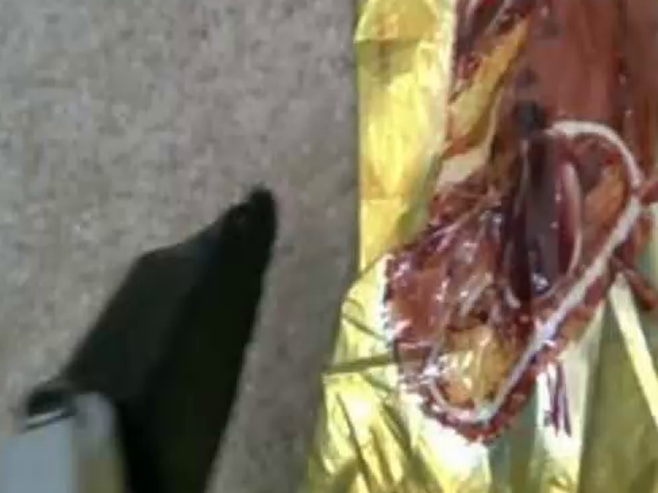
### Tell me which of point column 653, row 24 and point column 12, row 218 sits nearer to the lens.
point column 653, row 24

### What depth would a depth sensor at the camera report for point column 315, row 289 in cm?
13.1 centimetres

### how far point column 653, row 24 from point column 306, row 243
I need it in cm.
7.3 centimetres

